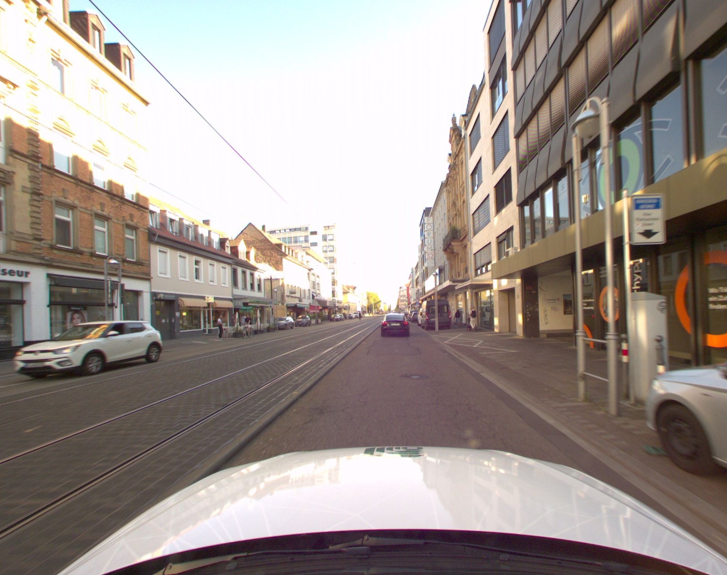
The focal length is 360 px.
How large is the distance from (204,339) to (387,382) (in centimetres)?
2314

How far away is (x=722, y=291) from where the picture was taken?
23.2ft

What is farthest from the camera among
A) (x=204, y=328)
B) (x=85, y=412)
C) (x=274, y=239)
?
(x=274, y=239)

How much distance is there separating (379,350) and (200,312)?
22912 mm

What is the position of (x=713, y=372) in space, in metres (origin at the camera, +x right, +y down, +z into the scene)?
(2.79, 0.67, 2.64)

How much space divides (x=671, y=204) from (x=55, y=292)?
85.1 feet

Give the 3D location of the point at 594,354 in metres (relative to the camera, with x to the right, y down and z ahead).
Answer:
(6.83, 1.95, 10.06)

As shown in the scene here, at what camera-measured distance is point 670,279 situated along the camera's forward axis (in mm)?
8522

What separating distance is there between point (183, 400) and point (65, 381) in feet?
19.2

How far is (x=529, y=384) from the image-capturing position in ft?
21.9

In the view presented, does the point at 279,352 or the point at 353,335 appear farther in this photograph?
the point at 353,335

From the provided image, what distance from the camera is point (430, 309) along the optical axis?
28.8 metres

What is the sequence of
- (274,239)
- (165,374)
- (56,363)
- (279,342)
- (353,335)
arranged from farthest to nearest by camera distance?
(274,239), (353,335), (279,342), (56,363), (165,374)

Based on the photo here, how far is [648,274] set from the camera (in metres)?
8.66

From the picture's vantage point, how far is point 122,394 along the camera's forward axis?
717 cm

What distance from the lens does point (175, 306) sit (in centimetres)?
2841

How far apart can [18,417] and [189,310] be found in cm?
2962

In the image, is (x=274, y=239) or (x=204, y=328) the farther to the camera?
(x=274, y=239)

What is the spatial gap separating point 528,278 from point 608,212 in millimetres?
13583

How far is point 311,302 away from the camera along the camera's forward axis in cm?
7210

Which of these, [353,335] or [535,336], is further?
[353,335]

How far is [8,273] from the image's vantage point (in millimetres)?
16691

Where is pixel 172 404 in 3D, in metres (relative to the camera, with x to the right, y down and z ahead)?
(-3.18, 1.95, 6.17)
